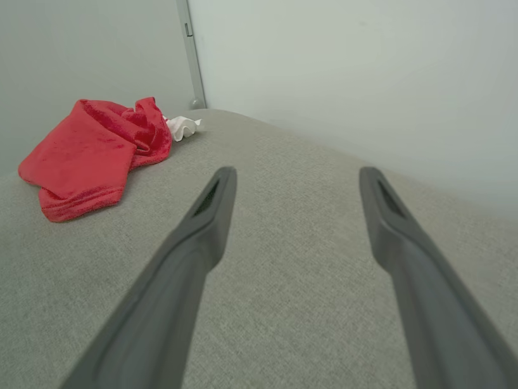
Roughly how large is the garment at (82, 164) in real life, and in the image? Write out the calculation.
Actual span ≈ 19.1 cm
Edge pixels: (40, 203), (154, 100)
Span in the image = √((154 - 40)² + (203 - 100)²) = 154 px
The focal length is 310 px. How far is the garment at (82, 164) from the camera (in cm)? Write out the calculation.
Depth = focal length · actual span / span in the image = 310 · 19.1 / 154 = 38.4 cm
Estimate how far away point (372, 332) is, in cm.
22.0
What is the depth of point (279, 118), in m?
0.79
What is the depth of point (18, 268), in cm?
28.0
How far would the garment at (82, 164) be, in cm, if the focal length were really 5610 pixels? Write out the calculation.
Depth = focal length · actual span / span in the image = 5610 · 19.1 / 154 = 695.8 cm
